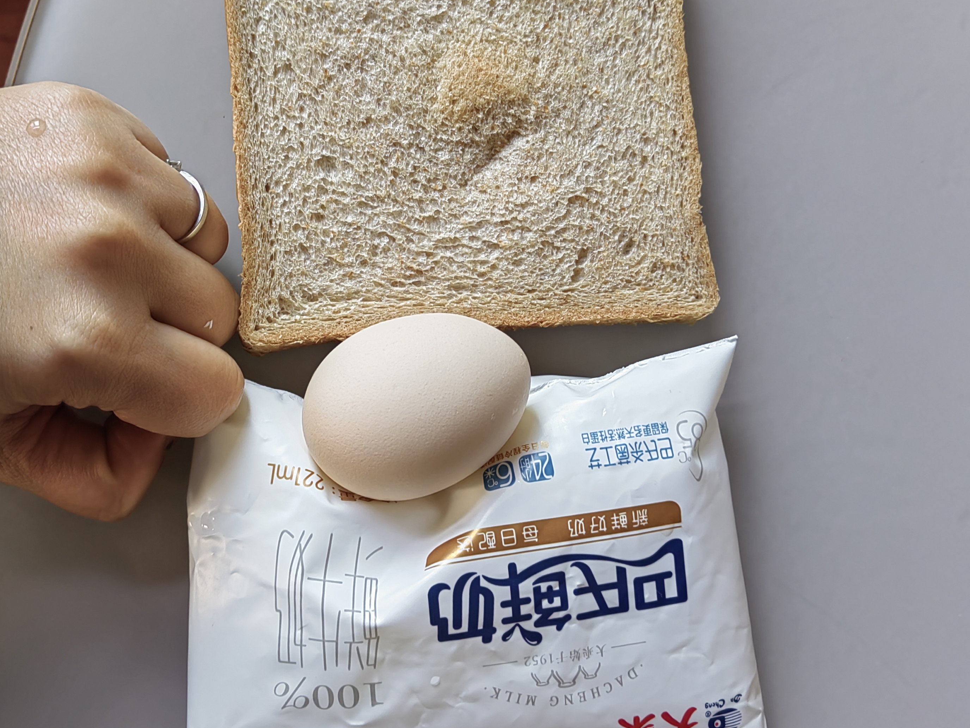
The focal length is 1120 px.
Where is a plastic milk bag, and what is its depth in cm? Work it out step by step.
Location: (471, 599)
Edges: (189, 656), (735, 543)
Span in pixels = √((735 − 189)² + (656 − 543)²) = 558 px
True span ≈ 13.3 cm
Distance = focal length × true span ÷ span in pixels = 1120 × 13.3 ÷ 558 = 26.7 cm
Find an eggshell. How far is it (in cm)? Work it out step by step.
Location: (415, 404)
Edges: (307, 445), (524, 358)
Span in pixels = √((524 − 307)² + (445 − 358)²) = 234 px
True span ≈ 5.4 cm
Distance = focal length × true span ÷ span in pixels = 1120 × 5.4 ÷ 234 = 25.8 cm
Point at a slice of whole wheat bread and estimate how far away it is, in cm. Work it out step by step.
Location: (461, 108)
Edges: (231, 61), (699, 160)
Span in pixels = √((699 − 231)² + (160 − 61)²) = 478 px
True span ≈ 12.5 cm
Distance = focal length × true span ÷ span in pixels = 1120 × 12.5 ÷ 478 = 29.3 cm
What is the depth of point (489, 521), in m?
0.269
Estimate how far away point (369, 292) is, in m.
0.294
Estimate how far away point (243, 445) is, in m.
0.276
